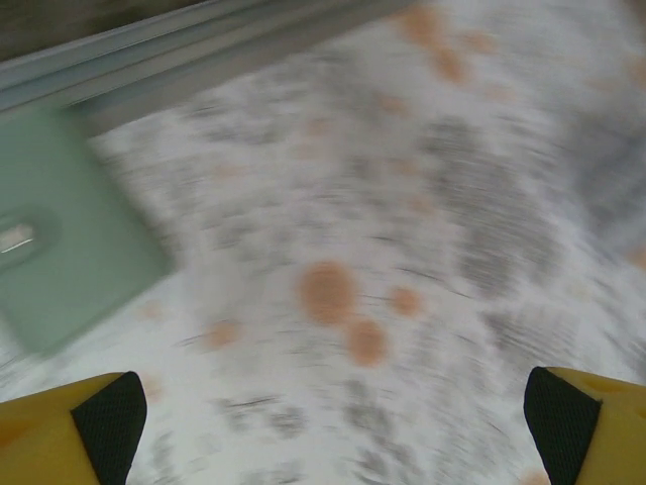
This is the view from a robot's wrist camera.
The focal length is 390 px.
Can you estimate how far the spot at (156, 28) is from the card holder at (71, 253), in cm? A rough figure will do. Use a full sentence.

The straight-line distance between the card holder at (71, 253) and the spot at (156, 28) is 14 centimetres.

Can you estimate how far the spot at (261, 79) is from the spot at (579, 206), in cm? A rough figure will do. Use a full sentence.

The straight-line distance between the spot at (579, 206) and the spot at (261, 79) is 28 centimetres.

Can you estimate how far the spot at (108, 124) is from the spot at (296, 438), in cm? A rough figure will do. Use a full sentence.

The straight-line distance between the spot at (296, 438) and the spot at (108, 124) is 21 centimetres.

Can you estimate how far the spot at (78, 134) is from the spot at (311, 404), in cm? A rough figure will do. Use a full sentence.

The straight-line distance between the spot at (311, 404) and the spot at (78, 134) is 20 centimetres.

